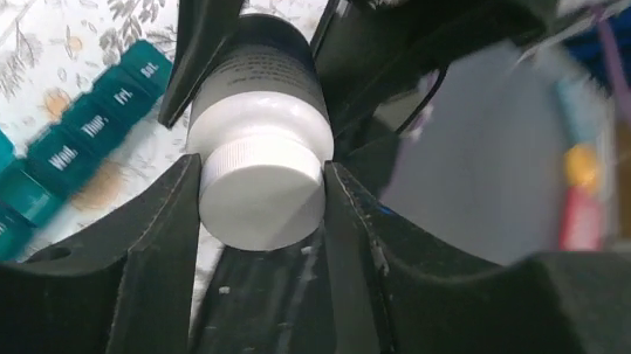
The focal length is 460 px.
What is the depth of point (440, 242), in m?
0.081
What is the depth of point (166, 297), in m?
0.084
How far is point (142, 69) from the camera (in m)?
0.320
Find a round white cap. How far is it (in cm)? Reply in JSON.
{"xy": [262, 181], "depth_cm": 12.9}
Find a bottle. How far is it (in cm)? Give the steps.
Location: (260, 133)
Endpoints: (188, 146), (328, 119)
Size in pixels = √((328 - 188)² + (146 - 119)²) = 143 px
Actual size ≈ 4.6 cm
Depth = focal length × actual size / size in pixels = 460 × 4.6 / 143 = 14.8 cm
